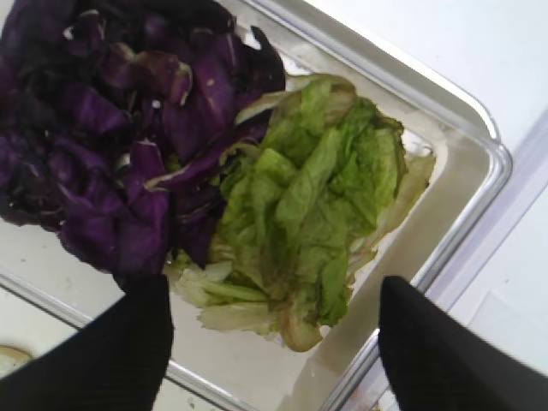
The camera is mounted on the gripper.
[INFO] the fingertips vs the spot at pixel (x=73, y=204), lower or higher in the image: lower
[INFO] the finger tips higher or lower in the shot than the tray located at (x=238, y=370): higher
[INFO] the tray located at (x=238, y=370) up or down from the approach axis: down
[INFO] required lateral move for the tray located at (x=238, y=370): left
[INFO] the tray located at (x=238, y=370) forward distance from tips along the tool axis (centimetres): 6.9
